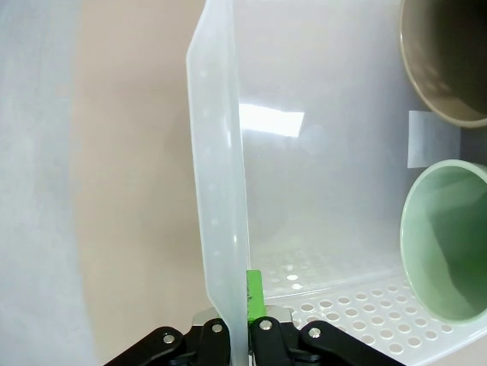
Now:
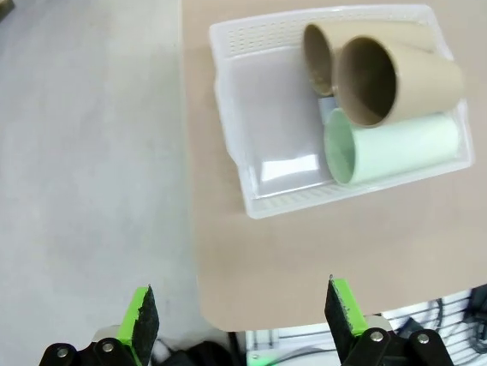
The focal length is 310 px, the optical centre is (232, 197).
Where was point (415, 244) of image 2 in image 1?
hidden
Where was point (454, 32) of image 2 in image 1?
out of view
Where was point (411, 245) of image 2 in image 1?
hidden
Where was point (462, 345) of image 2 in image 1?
out of view
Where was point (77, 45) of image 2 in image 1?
out of view
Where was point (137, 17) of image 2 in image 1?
out of view
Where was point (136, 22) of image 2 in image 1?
out of view
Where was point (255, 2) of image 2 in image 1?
out of view
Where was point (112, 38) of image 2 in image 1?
out of view
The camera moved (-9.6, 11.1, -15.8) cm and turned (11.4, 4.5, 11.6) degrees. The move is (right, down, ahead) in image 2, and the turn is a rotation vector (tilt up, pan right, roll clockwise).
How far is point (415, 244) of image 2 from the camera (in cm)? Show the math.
Match in image 1: hidden, so can't triangulate
Estimated depth ~ 38.4 cm
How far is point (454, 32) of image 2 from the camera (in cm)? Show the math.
Match in image 1: out of view, so can't triangulate
Estimated depth ~ 35.5 cm
